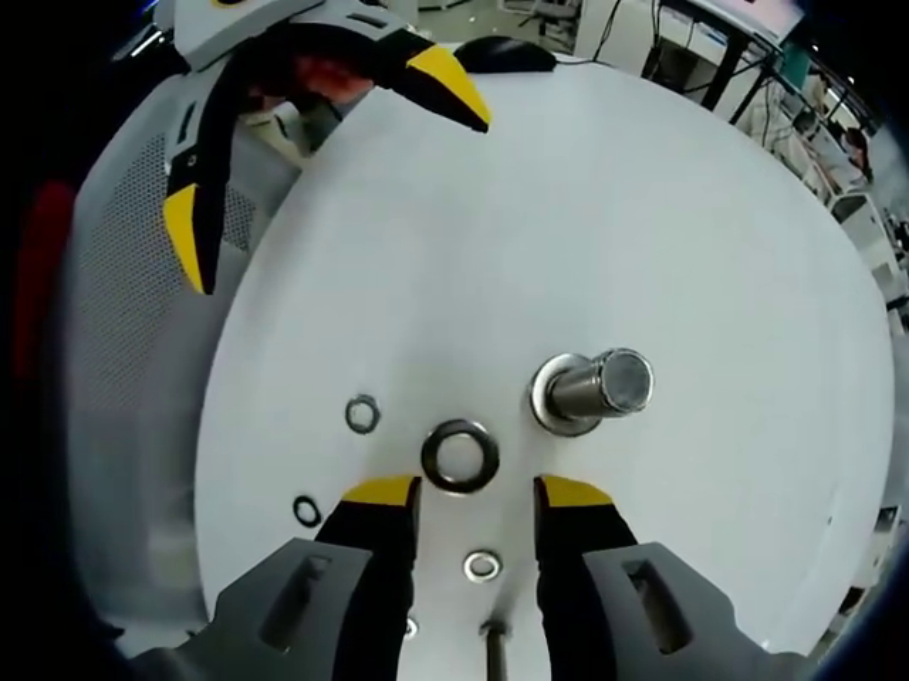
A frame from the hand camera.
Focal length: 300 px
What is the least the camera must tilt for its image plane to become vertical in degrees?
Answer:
75°
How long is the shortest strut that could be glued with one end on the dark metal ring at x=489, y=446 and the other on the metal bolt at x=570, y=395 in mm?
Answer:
21 mm
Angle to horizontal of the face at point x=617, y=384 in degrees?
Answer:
5°
